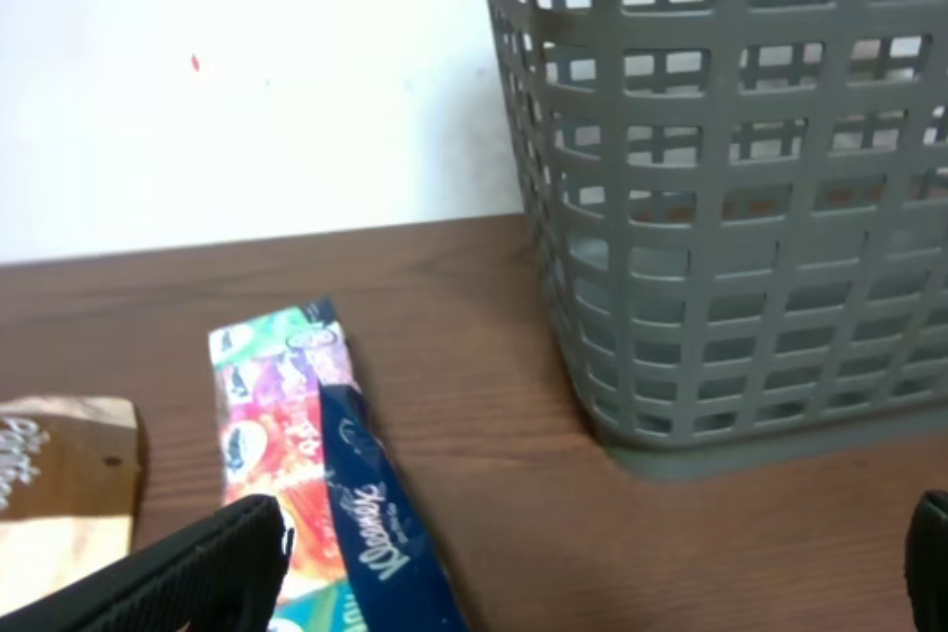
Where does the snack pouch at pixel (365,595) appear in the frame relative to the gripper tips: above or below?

In the frame, the snack pouch at pixel (365,595) is below the gripper tips.

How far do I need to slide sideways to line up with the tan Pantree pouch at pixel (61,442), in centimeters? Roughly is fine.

Close to 26 centimeters left.

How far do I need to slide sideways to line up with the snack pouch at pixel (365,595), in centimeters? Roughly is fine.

Close to 7 centimeters left.

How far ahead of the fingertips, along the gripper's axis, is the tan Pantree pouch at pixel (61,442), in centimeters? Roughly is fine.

It's 18 centimeters.

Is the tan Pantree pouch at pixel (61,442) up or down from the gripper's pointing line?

To aim directly at the tan Pantree pouch at pixel (61,442), the end effector must shift, in its own frame, down.

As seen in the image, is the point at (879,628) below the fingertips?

Yes.

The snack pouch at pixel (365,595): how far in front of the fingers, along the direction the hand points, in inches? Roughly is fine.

The snack pouch at pixel (365,595) is 3 inches ahead.

